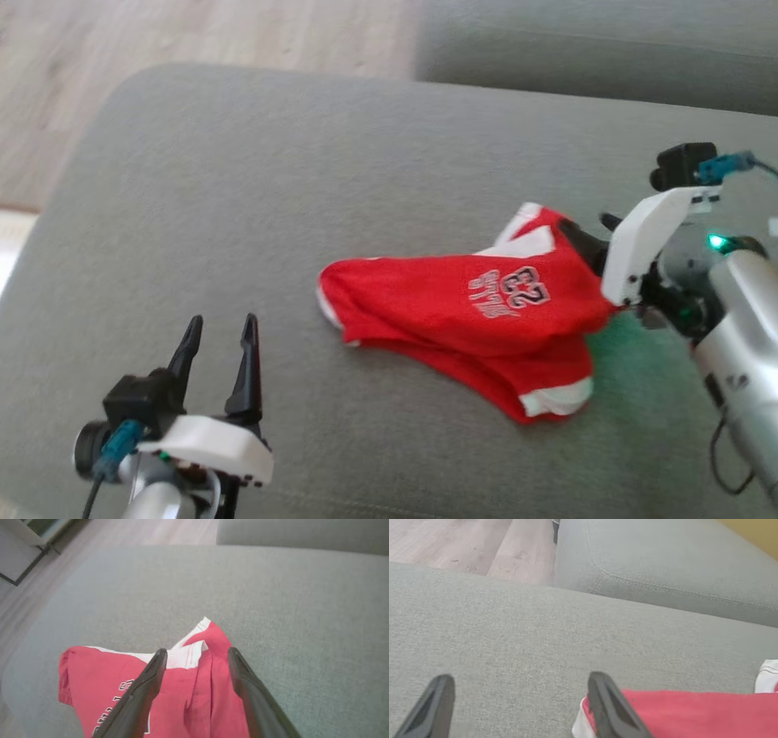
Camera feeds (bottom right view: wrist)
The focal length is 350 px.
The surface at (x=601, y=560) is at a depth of 74.9 cm.
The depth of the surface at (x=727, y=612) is 72.7 cm.
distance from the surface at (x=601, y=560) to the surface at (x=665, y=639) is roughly 38.2 cm
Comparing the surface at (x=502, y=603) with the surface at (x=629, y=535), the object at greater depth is the surface at (x=629, y=535).
